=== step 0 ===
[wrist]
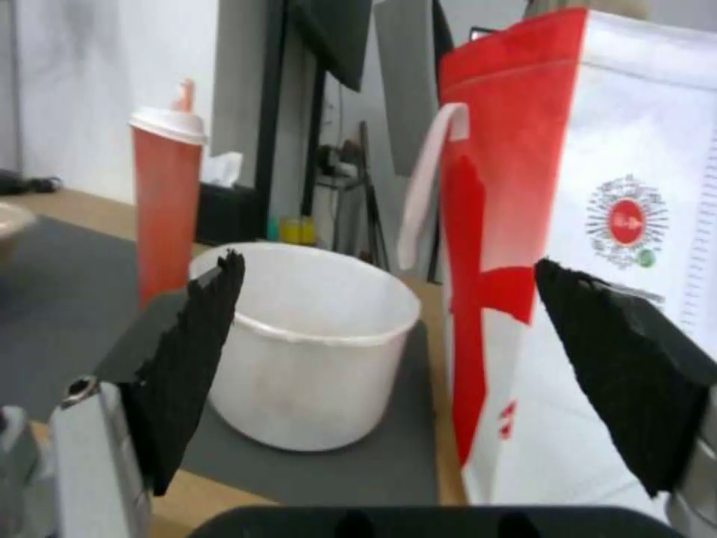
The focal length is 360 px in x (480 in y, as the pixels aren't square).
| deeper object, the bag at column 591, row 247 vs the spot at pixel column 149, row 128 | spot at pixel column 149, row 128 |
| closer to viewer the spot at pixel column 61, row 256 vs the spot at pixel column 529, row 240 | spot at pixel column 529, row 240 |
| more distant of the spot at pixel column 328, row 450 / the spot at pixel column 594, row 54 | spot at pixel column 328, row 450 |
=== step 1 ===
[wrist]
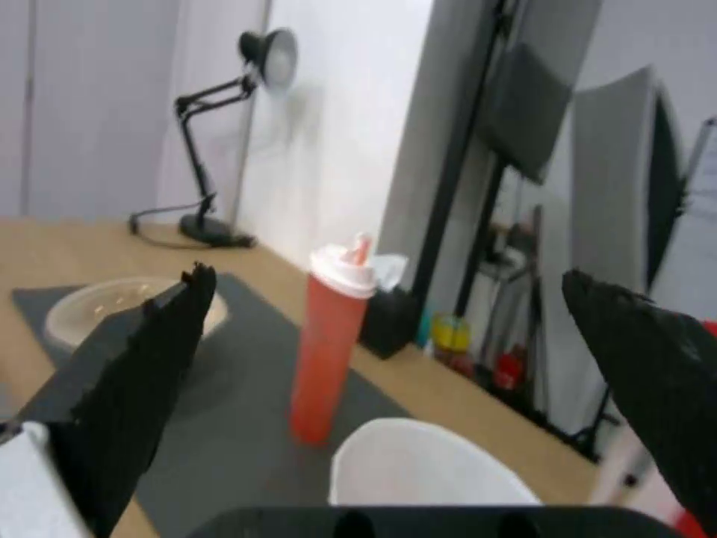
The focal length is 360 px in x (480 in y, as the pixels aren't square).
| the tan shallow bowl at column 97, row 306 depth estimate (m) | 0.466 |
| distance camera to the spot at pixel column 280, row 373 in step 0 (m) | 0.271 |
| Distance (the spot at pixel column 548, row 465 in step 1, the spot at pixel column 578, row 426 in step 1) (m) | 2.209 |
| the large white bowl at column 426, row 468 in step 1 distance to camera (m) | 0.395 |
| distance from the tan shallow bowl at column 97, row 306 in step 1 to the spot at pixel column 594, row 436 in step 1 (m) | 2.246 |
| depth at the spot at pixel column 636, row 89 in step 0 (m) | 0.217 |
